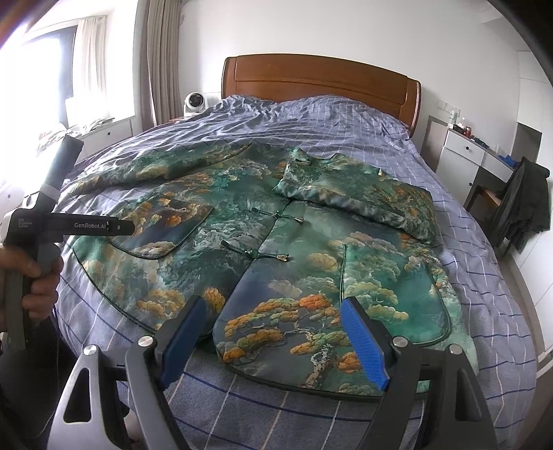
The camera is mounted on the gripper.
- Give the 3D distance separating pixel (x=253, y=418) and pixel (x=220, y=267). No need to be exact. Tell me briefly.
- From pixel (x=253, y=418) to pixel (x=220, y=267) it is 157 mm.
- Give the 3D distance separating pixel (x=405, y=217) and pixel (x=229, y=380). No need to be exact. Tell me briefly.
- From pixel (x=405, y=217) to pixel (x=229, y=380) it is 357 mm.
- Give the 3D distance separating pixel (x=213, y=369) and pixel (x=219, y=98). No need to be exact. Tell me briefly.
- From pixel (x=213, y=369) to pixel (x=219, y=98) it is 2462 mm.
